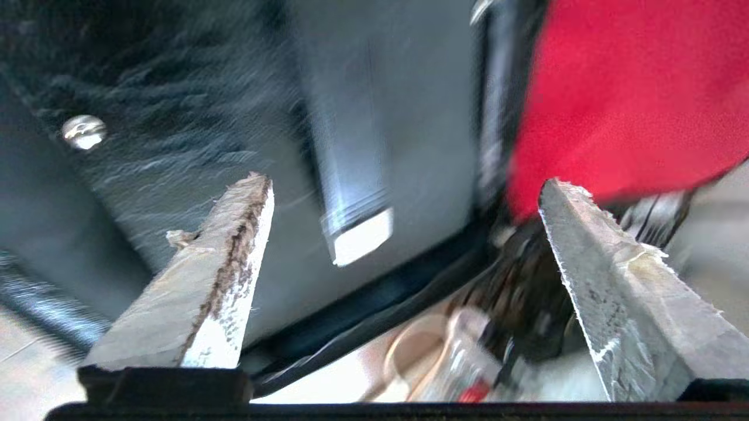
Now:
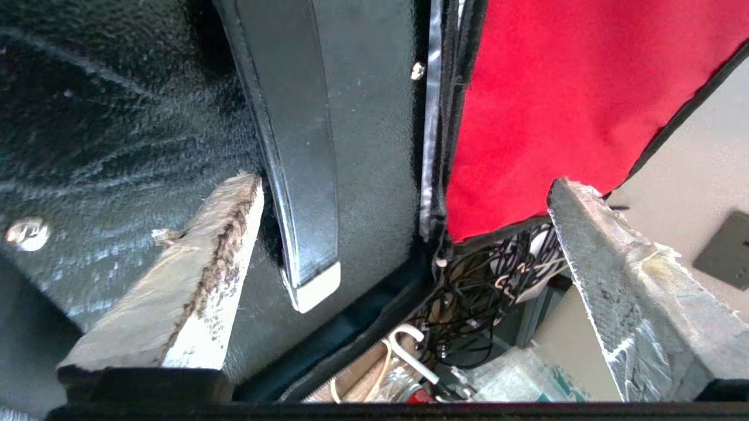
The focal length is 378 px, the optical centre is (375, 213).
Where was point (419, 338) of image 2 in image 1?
[483, 326]
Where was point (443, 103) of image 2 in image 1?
[511, 49]
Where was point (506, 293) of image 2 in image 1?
hidden
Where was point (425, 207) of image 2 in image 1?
[488, 167]
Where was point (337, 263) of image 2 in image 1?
[387, 214]
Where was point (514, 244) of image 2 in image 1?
hidden
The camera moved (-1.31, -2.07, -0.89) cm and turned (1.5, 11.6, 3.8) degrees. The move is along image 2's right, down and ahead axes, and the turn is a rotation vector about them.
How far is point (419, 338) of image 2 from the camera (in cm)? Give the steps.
In image 1: (483, 326)
Lens distortion: small
With the camera's turn undone = (483, 326) rotated by (-1.5, -11.6, -3.8) degrees = (412, 328)
Parallax in y = 328 - 338 = -10 px
Pixels from centre = 328 - 213 = 115 px
Depth = (focal length × move down - pixels from centre × move ahead) / parallax = (378 × (-2.07) - 115 × (-0.89)) / (-10) = (-782.46 - (-102.35)) / (-10) = -680.11 / (-10) = 68.0 cm
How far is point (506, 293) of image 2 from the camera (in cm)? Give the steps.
In image 1: hidden, so can't triangulate
Depth by eye ≈ 76.4 cm
